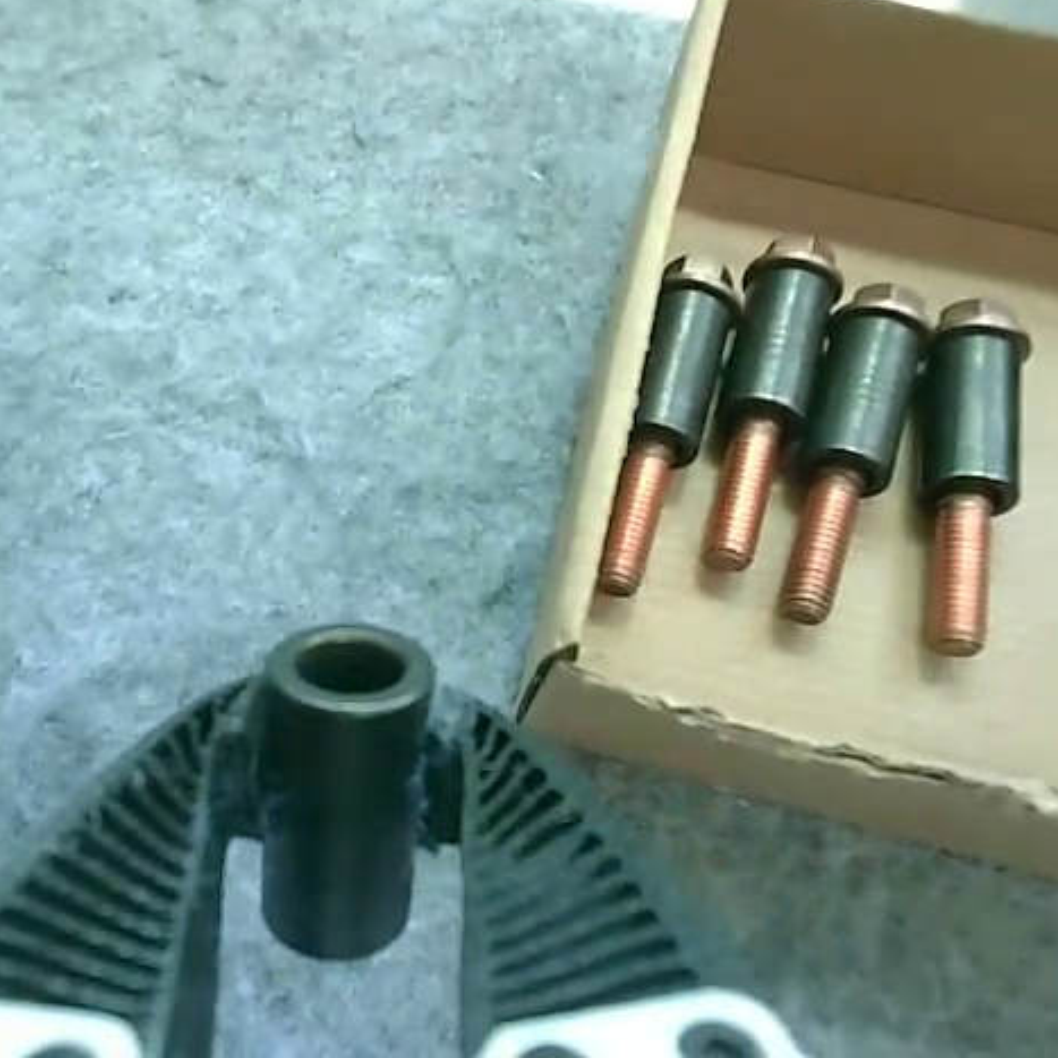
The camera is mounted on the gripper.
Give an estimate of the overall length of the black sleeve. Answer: 40 mm
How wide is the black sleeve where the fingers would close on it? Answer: 19 mm
